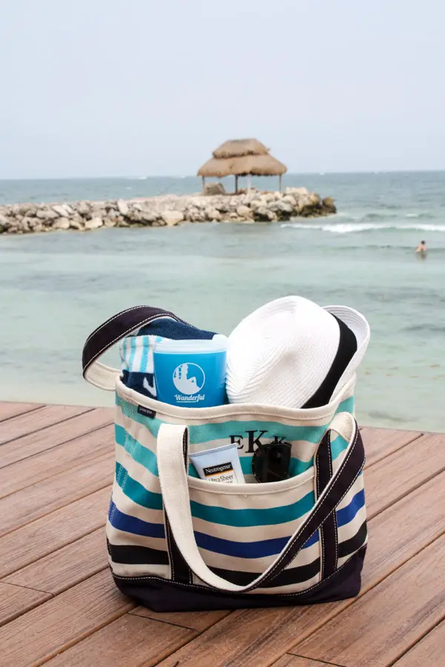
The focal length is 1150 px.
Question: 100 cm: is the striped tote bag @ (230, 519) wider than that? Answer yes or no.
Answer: no

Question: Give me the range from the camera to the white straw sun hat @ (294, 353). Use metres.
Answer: Its depth is about 1.512 m.

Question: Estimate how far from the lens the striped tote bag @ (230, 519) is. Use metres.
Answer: I'd say 1.518 m.

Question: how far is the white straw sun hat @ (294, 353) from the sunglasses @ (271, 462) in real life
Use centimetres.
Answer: Roughly 14.8 cm in a straight line.

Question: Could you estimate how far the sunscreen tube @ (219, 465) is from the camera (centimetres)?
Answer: The sunscreen tube @ (219, 465) sits about 151.4 cm away.

